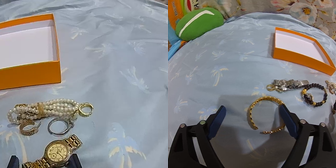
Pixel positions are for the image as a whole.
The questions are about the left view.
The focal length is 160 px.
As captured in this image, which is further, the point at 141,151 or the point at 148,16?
the point at 148,16

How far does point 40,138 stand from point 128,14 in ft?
1.429

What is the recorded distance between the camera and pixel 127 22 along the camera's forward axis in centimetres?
38.8

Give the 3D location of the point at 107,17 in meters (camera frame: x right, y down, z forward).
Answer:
(0.067, -0.171, 0.389)

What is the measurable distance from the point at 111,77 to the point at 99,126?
76mm

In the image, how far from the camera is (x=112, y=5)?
0.445m

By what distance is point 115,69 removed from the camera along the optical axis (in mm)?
216

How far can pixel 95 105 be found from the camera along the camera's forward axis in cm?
16.6

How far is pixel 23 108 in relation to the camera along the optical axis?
146 millimetres

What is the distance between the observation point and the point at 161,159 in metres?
0.122

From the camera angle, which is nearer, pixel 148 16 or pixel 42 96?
pixel 42 96

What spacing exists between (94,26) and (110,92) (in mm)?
199

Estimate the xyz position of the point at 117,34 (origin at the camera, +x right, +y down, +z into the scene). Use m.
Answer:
(0.068, -0.098, 0.304)

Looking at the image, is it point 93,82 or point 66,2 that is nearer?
point 93,82

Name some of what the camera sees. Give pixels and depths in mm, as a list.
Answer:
- orange box (1, 76): 171 mm
- gold watch (59, 150): 123 mm

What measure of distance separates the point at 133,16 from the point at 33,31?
0.295 m

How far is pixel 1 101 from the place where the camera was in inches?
6.55

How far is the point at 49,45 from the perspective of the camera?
0.890 feet
